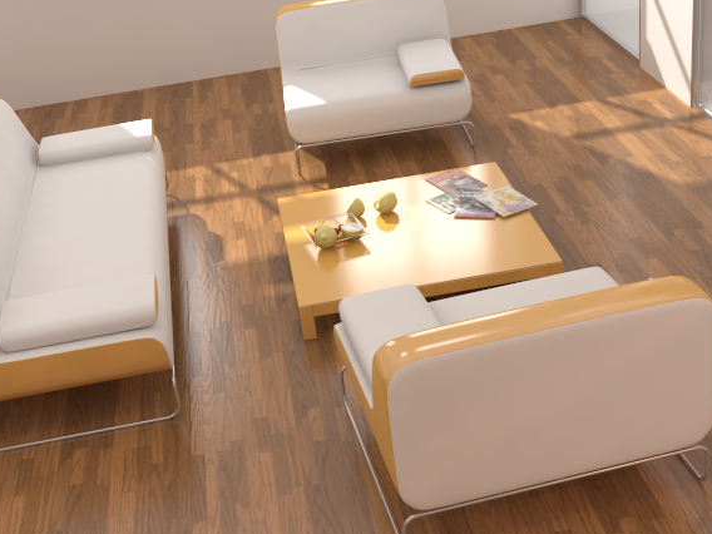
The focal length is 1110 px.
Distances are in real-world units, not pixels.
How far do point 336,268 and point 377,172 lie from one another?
4.17 feet

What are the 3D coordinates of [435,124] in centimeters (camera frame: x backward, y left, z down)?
(-550, -39, -70)

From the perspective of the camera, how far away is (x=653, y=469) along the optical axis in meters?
3.31

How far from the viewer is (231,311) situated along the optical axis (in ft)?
14.6

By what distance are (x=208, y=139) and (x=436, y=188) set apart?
179cm

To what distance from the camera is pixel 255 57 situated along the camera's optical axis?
713 cm

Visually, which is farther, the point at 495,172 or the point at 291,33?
the point at 291,33

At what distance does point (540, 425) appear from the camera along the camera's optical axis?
295cm

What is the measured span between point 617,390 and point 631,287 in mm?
274

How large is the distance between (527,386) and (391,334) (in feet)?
1.85

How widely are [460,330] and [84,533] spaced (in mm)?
1357

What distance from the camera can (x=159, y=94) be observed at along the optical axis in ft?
22.9

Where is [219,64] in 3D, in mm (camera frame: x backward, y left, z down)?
(-7123, 873, -1298)

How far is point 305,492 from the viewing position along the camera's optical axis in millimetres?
3396

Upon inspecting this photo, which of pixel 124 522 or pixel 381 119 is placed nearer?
pixel 124 522

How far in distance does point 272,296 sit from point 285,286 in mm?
88

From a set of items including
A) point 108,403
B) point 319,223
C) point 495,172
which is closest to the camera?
point 108,403

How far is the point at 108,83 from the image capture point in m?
7.07

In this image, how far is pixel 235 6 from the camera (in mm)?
6971

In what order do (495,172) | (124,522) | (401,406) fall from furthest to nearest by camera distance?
(495,172) > (124,522) > (401,406)

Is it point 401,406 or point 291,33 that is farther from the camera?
point 291,33

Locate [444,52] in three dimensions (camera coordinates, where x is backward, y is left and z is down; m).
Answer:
(-5.65, -0.45, -1.09)

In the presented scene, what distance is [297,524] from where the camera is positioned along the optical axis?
3267mm
